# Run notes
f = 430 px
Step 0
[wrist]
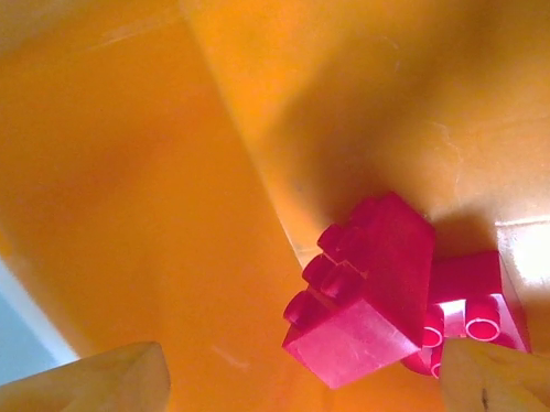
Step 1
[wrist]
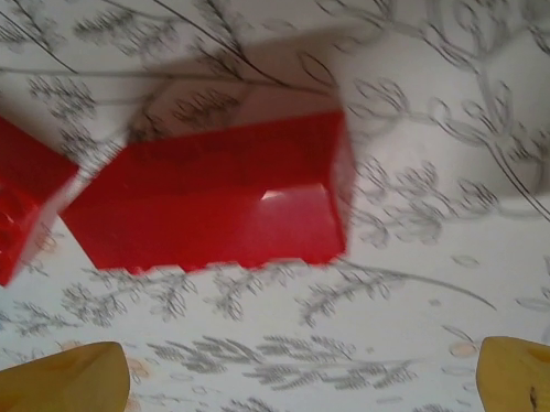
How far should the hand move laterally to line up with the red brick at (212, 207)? Something like 1.8 centimetres to the left.
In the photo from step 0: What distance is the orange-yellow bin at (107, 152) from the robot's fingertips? The gap is 6.5 centimetres.
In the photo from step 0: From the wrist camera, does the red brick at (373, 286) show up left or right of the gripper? Hmm, right.
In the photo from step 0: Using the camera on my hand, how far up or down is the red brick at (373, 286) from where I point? Offset is 0.8 centimetres up.
